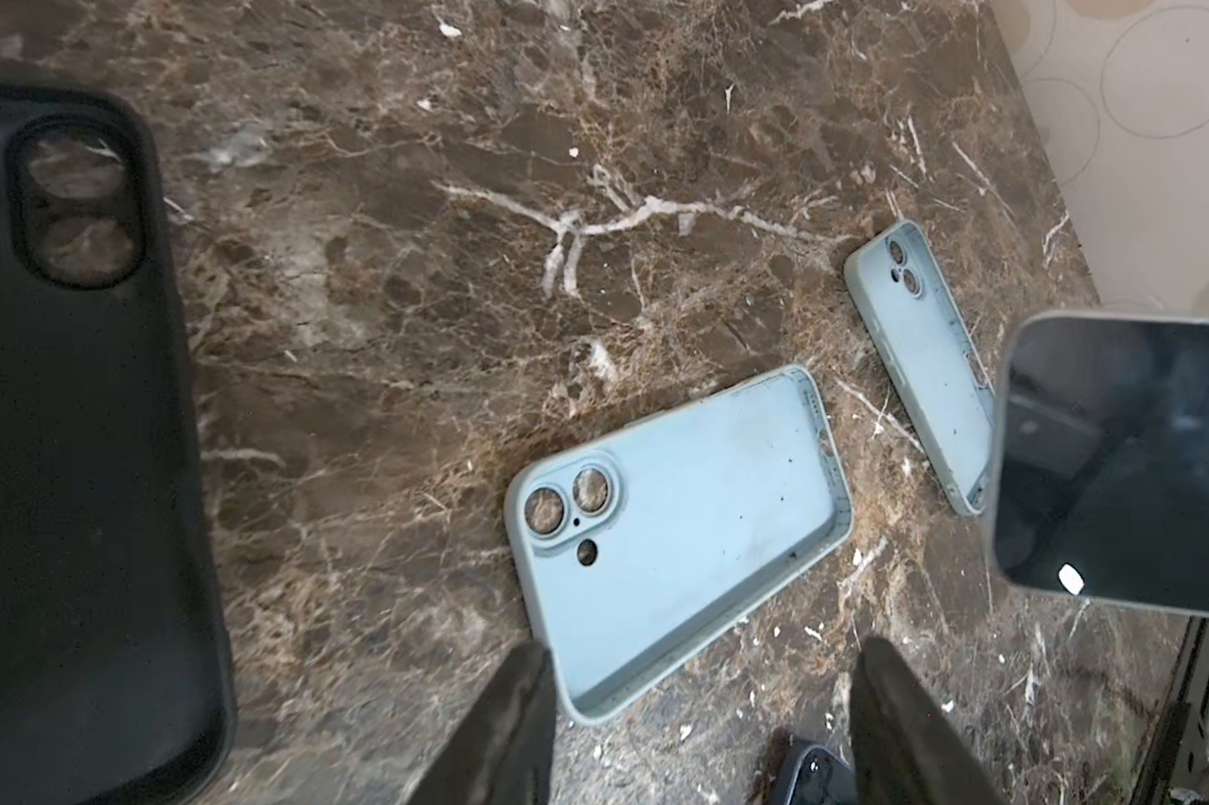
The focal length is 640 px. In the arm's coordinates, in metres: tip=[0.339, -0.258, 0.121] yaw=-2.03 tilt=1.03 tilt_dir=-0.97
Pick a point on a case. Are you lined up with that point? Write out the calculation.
Case: at (722, 507)
Going straight down, the gripper lands at: (435, 640)
Gap right in the image: about 0.102 m
Gap up in the image: about 0.038 m
Image right, in the arm's axes = (cos(yaw), sin(yaw)) = (cos(-2.03), sin(-2.03)) = (-0.443, -0.896)
Image up, in the arm's axes = (-sin(yaw), cos(yaw)) = (0.896, -0.443)
Move = gap right * image right + gap up * image up = 0.102 * (-0.443, -0.896) + 0.038 * (0.896, -0.443) = (-0.011, -0.108) m
Target = tip + move = (0.339, -0.258) + (-0.011, -0.108) = (0.328, -0.366) m
Distance to move = sqrt((-0.011)^2 + (-0.108)^2) = 0.109 m
Lined up (within 0.02 m)? 0.109 >= 0.02, so no
